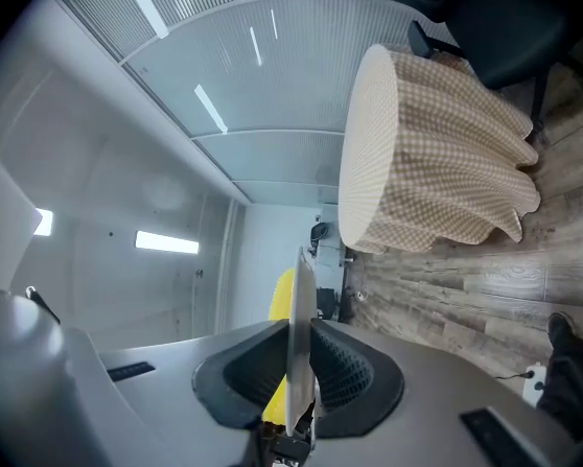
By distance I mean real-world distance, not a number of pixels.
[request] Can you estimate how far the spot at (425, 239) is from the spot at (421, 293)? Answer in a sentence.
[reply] I'd say 0.854 meters.
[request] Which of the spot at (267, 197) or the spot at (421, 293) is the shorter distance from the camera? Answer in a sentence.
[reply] The spot at (421, 293) is the nearer one.
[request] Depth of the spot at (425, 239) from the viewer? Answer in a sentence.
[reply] It's about 0.454 meters away.
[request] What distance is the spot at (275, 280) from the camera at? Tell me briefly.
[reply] Roughly 3.452 meters.
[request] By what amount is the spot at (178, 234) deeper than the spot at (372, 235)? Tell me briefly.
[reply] Just about 2.382 meters.
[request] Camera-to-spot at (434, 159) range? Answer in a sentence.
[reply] I'd say 0.294 meters.
